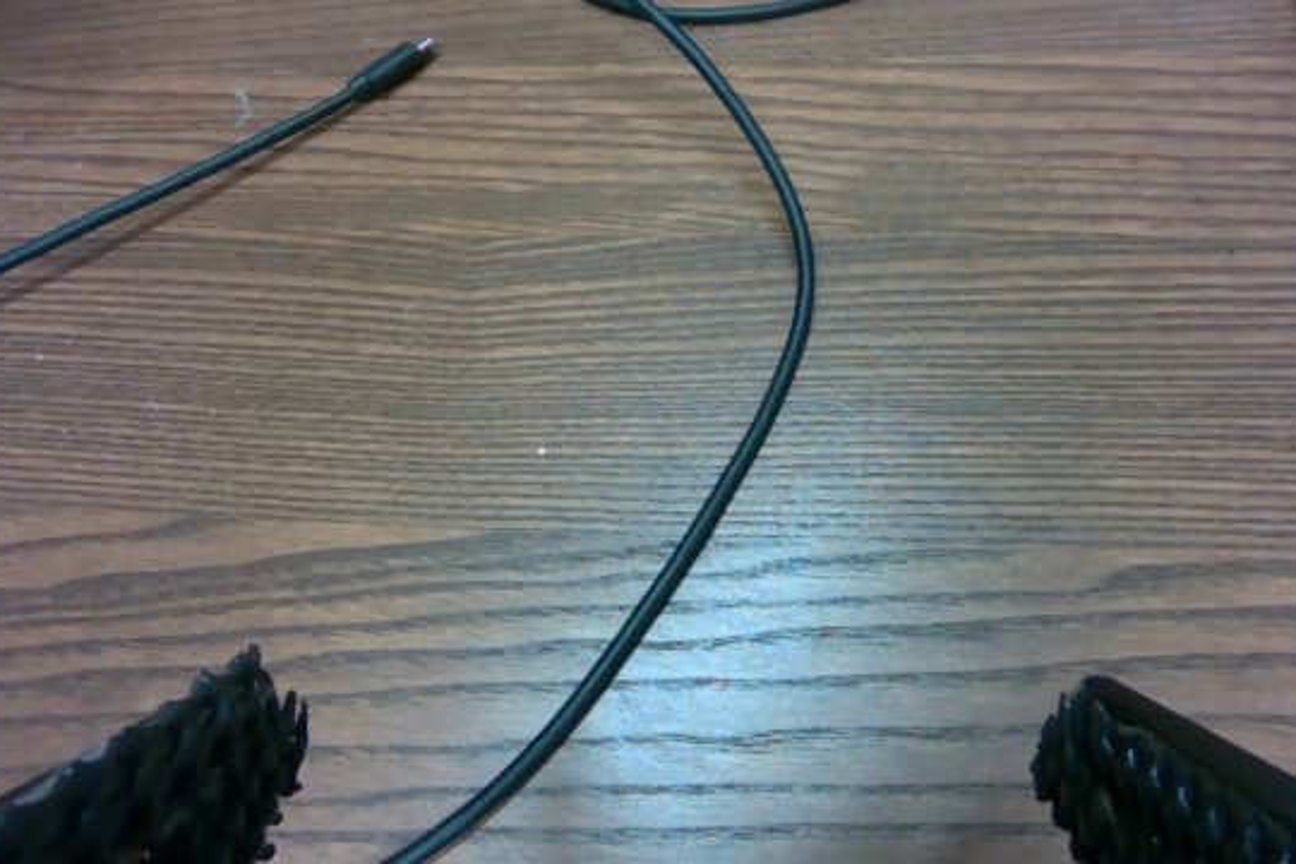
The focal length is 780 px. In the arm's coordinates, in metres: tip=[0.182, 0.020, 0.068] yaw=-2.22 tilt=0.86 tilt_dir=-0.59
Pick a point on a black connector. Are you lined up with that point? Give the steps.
Black connector: pixel (385, 75)
Spot straight below the gripper: (711, 745)
Error right in the image ≈ -0.109 m
Error up in the image ≈ 0.207 m
Image right, in the arm's axes = (cos(yaw), sin(yaw)) = (cos(-2.22), sin(-2.22)) = (-0.605, -0.797)
Image up, in the arm's axes = (-sin(yaw), cos(yaw)) = (0.797, -0.605)
Move = error right × image right + error up × image up = -0.109 × (-0.605, -0.797) + 0.207 × (0.797, -0.605) = (0.231, -0.038) m
Goal = tip + move = (0.182, 0.020) + (0.231, -0.038) = (0.413, -0.018) m
Distance to move = √(0.231² + (-0.038)²) = 0.234 m
Lined up (within 0.02 m)? 0.234 ≥ 0.02, so no
